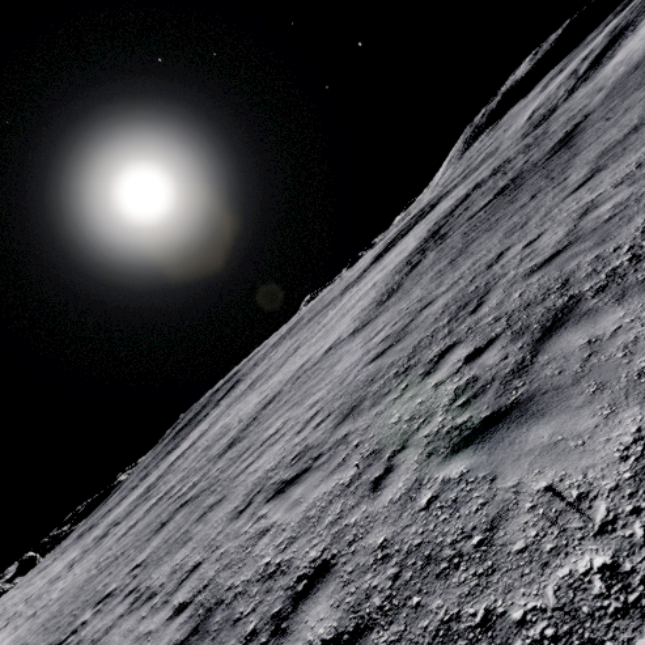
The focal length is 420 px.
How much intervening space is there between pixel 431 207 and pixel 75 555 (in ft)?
150

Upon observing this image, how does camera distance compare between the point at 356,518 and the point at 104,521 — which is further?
the point at 104,521

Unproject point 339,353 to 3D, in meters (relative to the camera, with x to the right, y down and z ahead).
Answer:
(0.57, 1.14, 15.02)

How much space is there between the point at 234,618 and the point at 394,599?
253 cm

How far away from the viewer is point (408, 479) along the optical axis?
4.52 meters

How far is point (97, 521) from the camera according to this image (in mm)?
50229

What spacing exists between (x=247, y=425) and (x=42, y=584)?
30671 millimetres

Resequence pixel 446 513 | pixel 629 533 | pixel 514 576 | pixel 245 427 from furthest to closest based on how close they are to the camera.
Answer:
pixel 245 427
pixel 446 513
pixel 514 576
pixel 629 533

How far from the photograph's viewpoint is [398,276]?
64.2 feet

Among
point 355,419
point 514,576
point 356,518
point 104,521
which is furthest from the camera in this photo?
point 104,521

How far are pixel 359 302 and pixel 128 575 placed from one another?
1610 cm

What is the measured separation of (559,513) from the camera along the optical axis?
9.34ft

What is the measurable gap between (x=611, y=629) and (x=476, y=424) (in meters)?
2.42

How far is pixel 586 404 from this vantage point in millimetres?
3546

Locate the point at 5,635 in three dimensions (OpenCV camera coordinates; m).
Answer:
(-16.05, 15.83, 20.38)

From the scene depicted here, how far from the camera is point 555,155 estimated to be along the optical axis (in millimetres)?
15493

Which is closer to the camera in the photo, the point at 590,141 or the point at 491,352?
the point at 491,352

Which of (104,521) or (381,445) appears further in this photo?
(104,521)

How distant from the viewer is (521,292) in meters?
6.81

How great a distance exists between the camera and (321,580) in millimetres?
4137

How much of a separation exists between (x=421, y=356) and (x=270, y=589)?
15.1ft

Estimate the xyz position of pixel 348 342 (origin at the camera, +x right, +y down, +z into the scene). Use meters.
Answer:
(0.93, 0.74, 15.55)

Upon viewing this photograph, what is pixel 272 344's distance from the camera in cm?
6146
